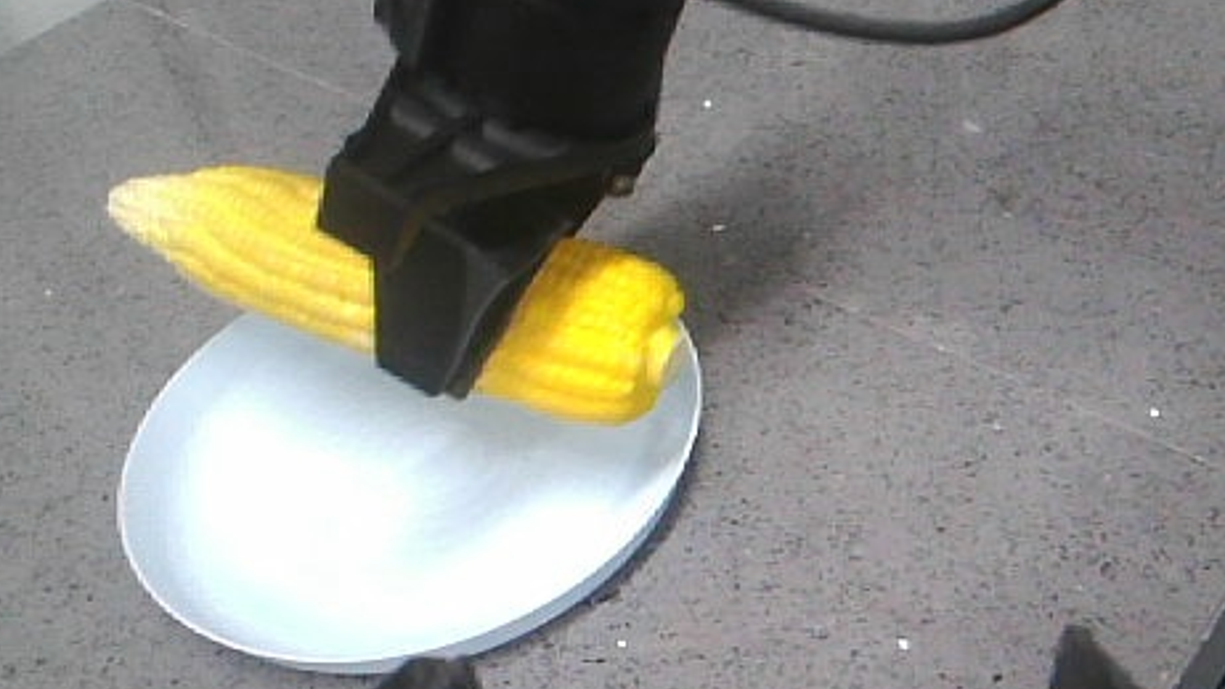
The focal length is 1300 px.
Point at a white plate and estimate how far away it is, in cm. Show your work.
Pixel: (330, 518)
Opposite edges: (123, 486), (661, 509)
Span in the image = sqrt((661 - 123)^2 + (509 - 486)^2) = 538 px
Physical span: about 17.0 cm
Depth = focal length * physical span / span in the image = 1300 * 17.0 / 538 = 41.1 cm
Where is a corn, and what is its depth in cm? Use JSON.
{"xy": [584, 351], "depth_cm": 35.5}
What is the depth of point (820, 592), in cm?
38.0
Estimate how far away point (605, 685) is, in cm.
36.5
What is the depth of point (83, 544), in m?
0.422
